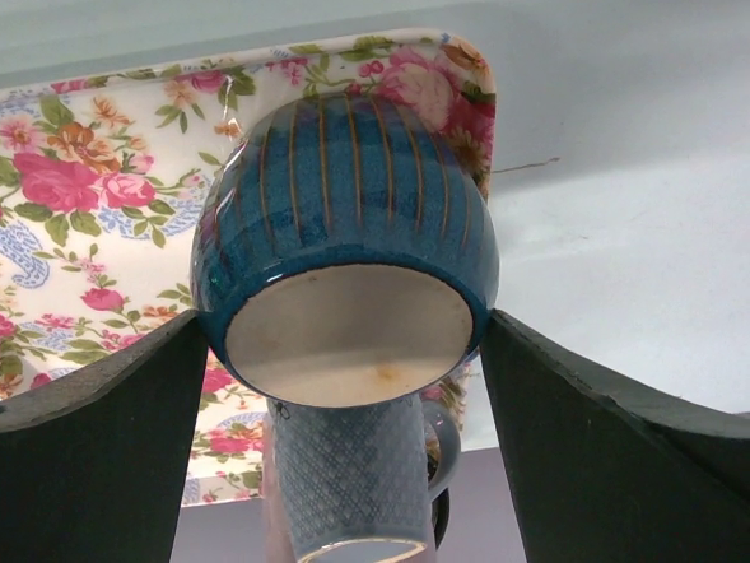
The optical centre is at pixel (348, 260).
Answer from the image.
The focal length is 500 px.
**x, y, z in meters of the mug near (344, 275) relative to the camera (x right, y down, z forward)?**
(-0.001, 0.003, 0.109)

